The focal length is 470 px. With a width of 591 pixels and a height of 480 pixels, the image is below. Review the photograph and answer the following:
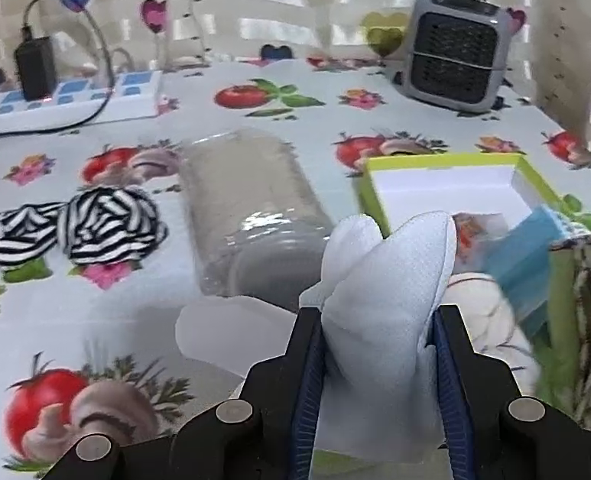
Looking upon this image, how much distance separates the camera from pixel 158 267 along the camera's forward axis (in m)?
0.331

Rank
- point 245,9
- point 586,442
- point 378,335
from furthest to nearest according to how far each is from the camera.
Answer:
point 245,9 → point 378,335 → point 586,442

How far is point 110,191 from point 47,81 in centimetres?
24.8

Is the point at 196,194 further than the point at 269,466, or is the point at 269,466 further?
the point at 196,194

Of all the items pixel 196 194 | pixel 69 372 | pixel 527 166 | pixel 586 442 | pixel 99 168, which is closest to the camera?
pixel 586 442

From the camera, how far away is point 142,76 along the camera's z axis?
0.520 meters

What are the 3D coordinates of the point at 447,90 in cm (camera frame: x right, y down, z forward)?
(17.5, -17.4, 51.0)

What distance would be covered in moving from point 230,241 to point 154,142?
236mm

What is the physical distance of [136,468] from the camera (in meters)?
0.075

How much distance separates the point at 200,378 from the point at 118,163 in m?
0.249

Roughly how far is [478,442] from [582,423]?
189 mm

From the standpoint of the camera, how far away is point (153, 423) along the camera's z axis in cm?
24.3

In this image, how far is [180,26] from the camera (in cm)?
56.3

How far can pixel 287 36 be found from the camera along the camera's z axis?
595 millimetres

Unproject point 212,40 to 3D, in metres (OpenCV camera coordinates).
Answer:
(-0.119, -0.263, 0.585)

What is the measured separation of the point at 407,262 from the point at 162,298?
235 mm

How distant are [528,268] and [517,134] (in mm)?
300

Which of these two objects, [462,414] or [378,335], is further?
[378,335]

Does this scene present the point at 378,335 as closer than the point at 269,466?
No

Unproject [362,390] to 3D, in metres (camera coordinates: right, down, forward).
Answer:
(0.015, 0.037, 0.111)

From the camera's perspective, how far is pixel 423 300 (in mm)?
110

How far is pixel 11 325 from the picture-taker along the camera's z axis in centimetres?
28.5

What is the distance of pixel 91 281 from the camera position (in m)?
0.319
